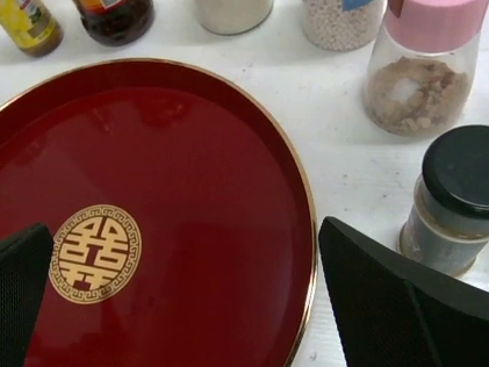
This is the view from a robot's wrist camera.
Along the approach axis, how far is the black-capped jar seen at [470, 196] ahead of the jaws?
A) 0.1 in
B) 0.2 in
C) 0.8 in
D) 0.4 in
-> C
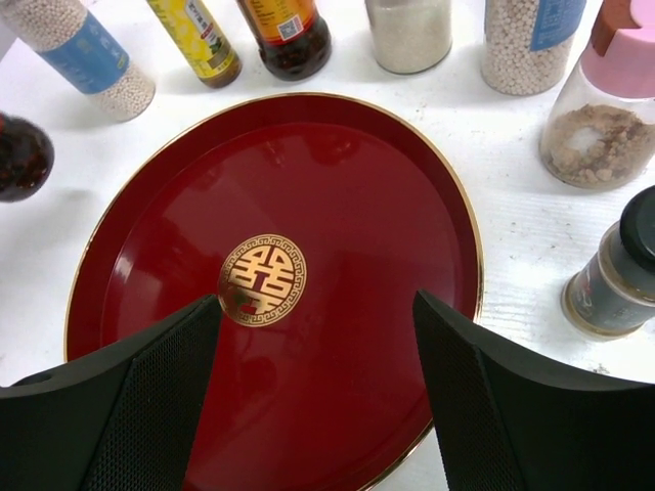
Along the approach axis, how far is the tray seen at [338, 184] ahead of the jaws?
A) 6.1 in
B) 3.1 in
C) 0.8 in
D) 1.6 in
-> A
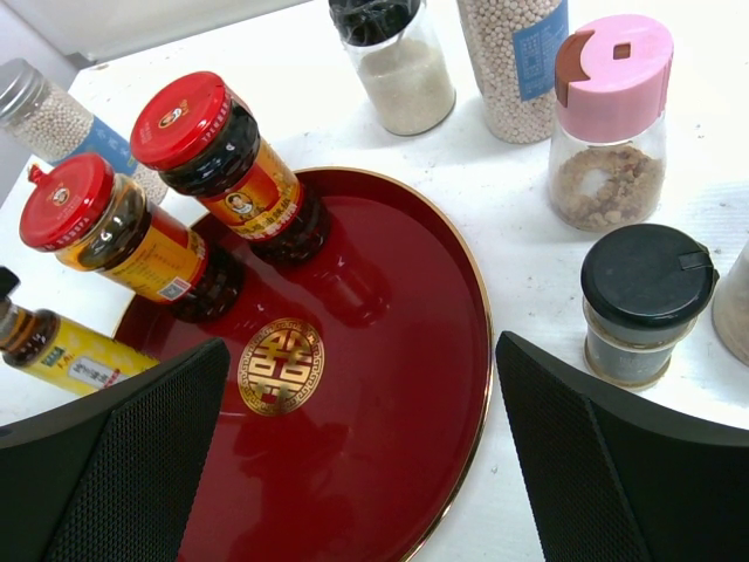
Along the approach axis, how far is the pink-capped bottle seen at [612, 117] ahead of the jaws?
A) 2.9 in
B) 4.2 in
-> B
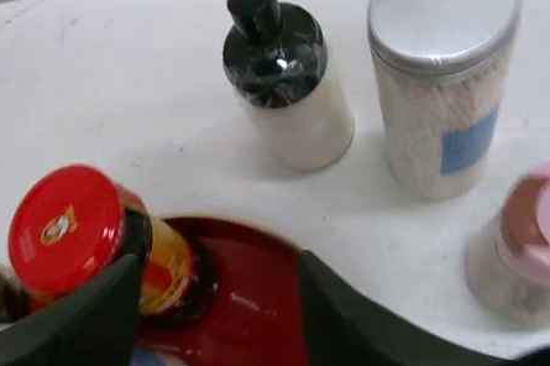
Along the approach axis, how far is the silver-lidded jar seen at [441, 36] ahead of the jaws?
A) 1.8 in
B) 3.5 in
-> B
